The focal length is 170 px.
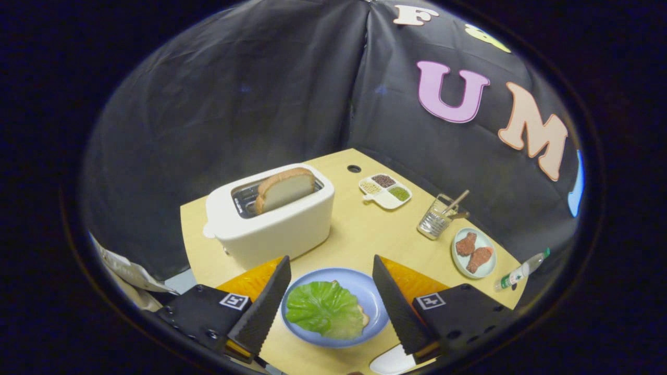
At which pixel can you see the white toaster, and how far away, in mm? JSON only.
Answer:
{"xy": [270, 219], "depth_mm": 219}

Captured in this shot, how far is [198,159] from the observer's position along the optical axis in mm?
505

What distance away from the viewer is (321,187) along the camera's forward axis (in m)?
0.294

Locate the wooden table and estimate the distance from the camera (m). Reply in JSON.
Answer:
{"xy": [359, 234], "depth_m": 0.423}

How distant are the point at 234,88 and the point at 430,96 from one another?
0.801 metres

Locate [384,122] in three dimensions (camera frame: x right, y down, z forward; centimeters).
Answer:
(22.8, -40.7, 75.3)

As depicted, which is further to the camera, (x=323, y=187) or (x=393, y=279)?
(x=323, y=187)

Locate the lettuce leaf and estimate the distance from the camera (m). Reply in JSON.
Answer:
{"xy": [325, 310], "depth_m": 0.240}

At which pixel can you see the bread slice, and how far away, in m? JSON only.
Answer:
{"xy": [285, 189], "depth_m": 0.233}

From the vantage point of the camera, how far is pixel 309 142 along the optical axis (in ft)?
2.720

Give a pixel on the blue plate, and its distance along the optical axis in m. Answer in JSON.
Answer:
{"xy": [365, 291], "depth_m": 0.282}

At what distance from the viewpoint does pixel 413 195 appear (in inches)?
22.80

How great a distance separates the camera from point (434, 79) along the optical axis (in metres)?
0.466

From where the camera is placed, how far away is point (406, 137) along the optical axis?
0.714 metres

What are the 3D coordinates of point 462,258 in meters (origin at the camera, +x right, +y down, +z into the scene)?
(0.360, 0.212, 0.362)

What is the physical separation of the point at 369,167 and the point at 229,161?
23.76 inches

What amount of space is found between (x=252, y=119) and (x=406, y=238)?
2.447ft

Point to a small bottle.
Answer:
(521, 270)

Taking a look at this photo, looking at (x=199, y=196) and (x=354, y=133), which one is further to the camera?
(x=354, y=133)

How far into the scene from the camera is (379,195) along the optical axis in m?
0.535

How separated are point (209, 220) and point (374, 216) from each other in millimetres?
407

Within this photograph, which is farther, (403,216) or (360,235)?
(403,216)

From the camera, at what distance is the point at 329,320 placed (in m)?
0.222
